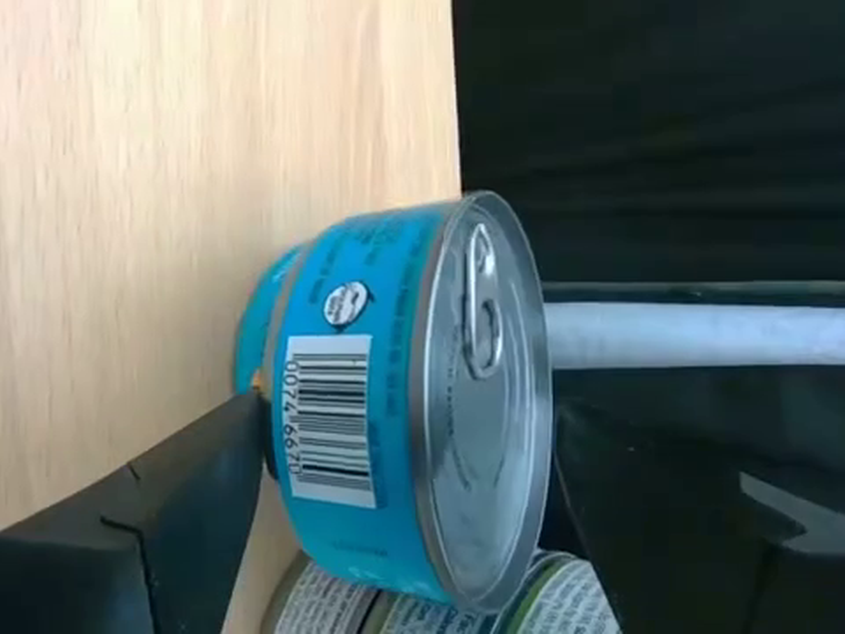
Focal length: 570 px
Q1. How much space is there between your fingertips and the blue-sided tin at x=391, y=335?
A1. 1.8 cm

